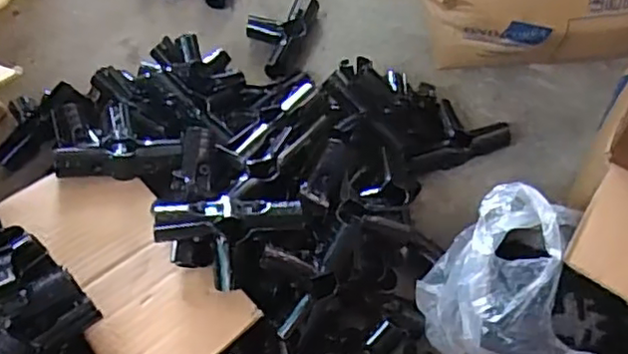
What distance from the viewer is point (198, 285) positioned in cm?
59.4

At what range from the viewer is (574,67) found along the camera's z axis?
92.1 cm

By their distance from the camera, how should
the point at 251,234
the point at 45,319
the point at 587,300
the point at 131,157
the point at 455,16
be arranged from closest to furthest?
the point at 45,319 → the point at 251,234 → the point at 131,157 → the point at 587,300 → the point at 455,16

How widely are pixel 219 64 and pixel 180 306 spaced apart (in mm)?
357

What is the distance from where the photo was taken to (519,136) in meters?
0.844

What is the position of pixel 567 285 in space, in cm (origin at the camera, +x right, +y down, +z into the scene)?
(28.7, 12.3, 72.8)

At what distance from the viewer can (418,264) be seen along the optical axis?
0.717m

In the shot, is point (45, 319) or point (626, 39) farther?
point (626, 39)

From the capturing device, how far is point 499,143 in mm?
807

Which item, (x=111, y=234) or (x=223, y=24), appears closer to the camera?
(x=111, y=234)

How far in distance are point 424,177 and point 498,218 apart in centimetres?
17.4

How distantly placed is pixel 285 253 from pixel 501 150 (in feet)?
1.273

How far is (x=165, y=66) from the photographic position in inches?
30.72

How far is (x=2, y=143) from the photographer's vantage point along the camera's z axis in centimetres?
81.7

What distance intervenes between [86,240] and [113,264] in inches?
1.54

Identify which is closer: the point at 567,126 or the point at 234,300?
the point at 234,300

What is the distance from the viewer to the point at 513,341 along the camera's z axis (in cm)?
58.0

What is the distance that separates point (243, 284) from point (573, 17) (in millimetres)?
545

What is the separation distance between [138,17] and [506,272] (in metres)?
0.648

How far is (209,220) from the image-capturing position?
0.562 meters

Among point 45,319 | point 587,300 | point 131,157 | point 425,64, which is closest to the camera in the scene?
point 45,319

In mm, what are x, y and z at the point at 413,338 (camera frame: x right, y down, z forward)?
(105, 171, 678)

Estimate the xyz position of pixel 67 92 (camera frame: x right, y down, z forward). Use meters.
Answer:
(-0.301, -0.103, 0.782)
